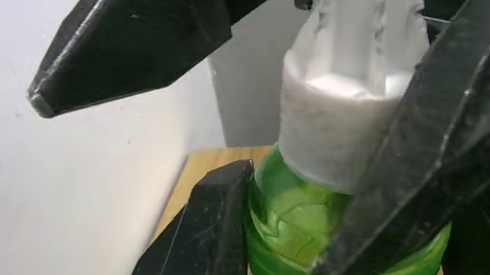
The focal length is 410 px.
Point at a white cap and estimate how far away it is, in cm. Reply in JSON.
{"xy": [358, 48], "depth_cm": 6.0}
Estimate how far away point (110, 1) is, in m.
0.071
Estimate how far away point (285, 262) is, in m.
0.071
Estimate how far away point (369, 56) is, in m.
0.061
